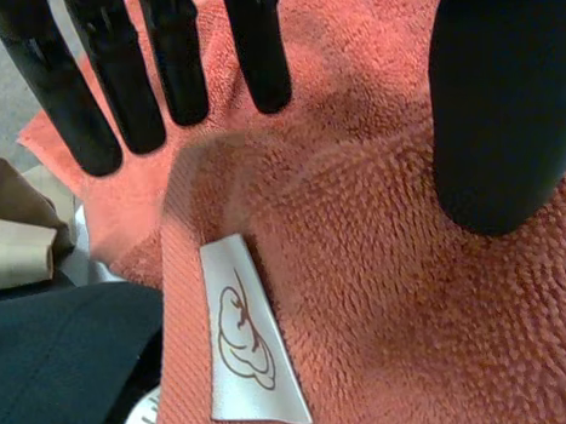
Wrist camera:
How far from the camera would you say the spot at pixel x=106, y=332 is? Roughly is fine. ~169 mm
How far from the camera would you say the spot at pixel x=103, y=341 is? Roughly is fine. ~168 mm
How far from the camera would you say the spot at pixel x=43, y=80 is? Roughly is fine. ~109 mm
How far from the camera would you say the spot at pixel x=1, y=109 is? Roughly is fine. ~457 mm
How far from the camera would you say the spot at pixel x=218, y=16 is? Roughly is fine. ~230 mm
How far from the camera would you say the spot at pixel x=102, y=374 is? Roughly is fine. ~163 mm
